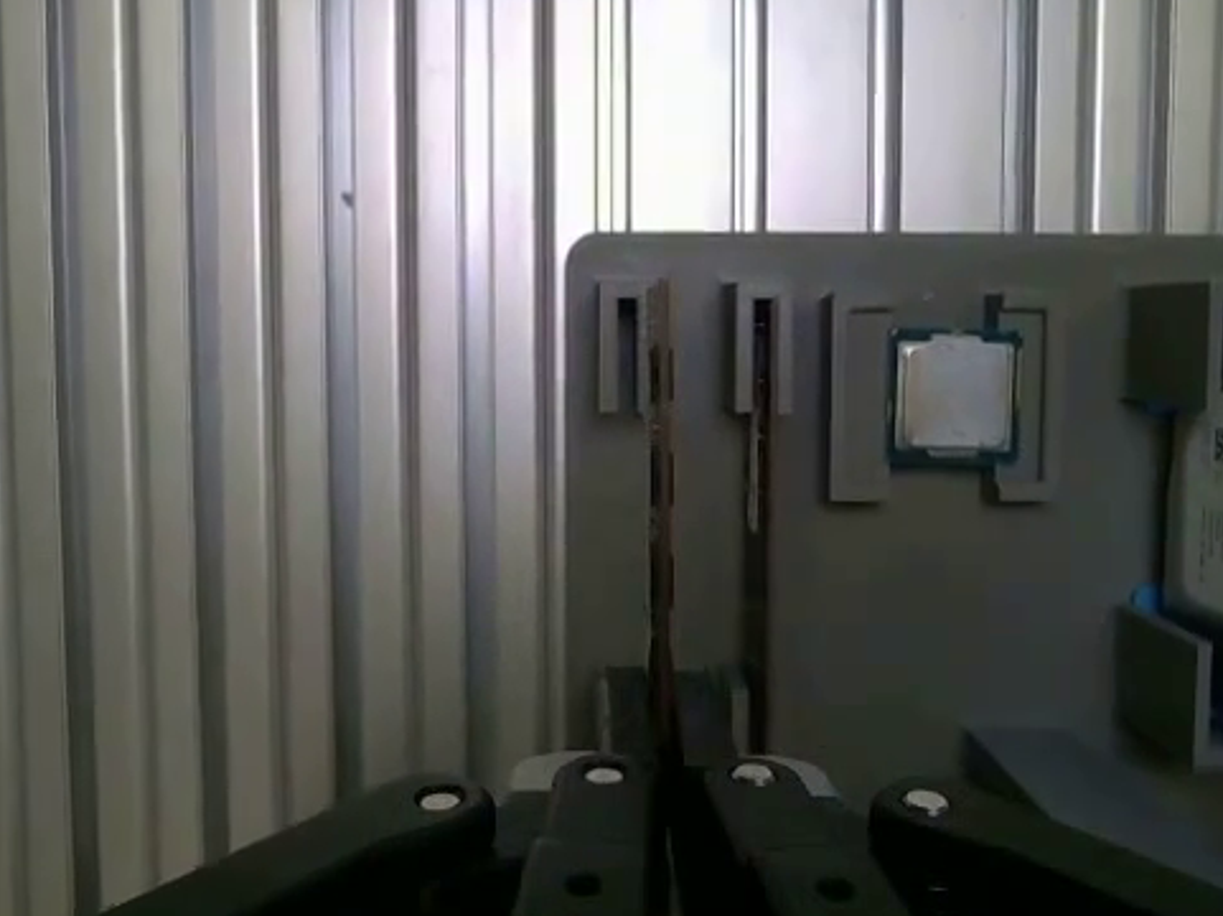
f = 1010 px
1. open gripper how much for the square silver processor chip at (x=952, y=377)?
3.2cm.
